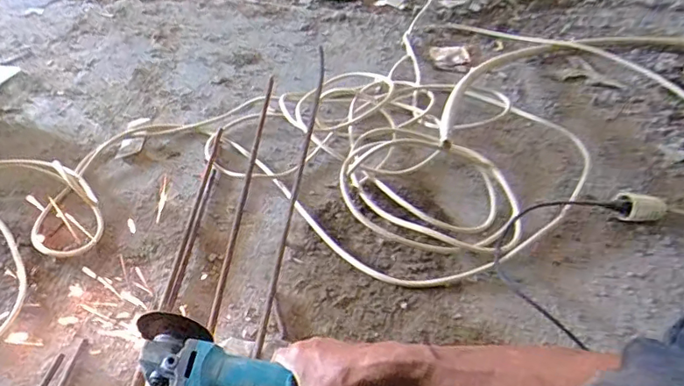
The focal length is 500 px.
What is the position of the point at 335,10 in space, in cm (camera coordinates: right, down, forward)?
(-2.8, -54.5, 149.2)

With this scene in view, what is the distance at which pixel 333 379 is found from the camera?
475 mm

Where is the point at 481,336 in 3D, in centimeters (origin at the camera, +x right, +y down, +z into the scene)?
(18.5, 19.8, 73.4)

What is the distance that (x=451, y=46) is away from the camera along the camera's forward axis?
4.364ft

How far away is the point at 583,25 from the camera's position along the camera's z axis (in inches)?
56.19

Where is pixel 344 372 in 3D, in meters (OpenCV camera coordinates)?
(-0.001, 0.167, 0.473)

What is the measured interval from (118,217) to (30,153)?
11.90 inches

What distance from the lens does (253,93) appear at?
1.150 meters

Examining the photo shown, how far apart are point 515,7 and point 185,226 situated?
1173 millimetres

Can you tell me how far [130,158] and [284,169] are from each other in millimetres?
314

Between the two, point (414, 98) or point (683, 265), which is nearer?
point (683, 265)

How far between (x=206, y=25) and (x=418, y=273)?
3.294ft

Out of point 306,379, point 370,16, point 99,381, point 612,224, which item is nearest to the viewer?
point 306,379

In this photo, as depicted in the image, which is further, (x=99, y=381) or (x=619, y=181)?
(x=619, y=181)

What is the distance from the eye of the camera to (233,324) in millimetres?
697

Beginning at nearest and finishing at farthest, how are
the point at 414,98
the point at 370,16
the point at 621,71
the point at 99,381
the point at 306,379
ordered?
the point at 306,379 → the point at 99,381 → the point at 414,98 → the point at 621,71 → the point at 370,16

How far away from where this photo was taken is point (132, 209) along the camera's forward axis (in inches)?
33.37

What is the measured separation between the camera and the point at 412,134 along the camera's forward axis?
39.14 inches

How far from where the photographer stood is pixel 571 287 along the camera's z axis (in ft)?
2.629

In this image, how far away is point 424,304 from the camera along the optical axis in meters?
0.758

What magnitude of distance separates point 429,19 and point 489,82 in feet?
1.062

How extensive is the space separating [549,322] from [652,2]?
1229 mm
